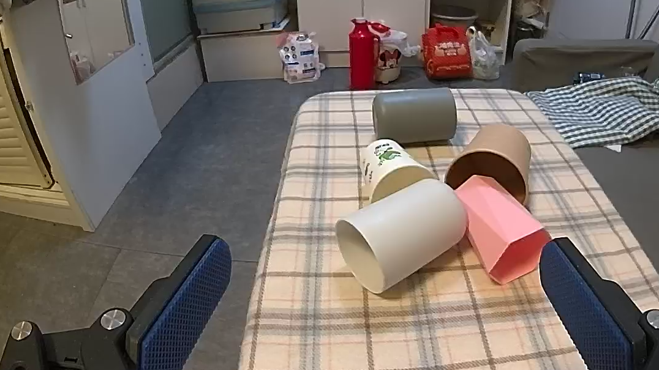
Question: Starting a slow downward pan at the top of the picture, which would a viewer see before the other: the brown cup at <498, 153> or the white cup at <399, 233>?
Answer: the brown cup

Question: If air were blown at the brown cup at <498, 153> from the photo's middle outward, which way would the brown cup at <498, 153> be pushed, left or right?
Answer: right

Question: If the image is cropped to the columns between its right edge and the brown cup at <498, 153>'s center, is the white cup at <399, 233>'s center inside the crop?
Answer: no

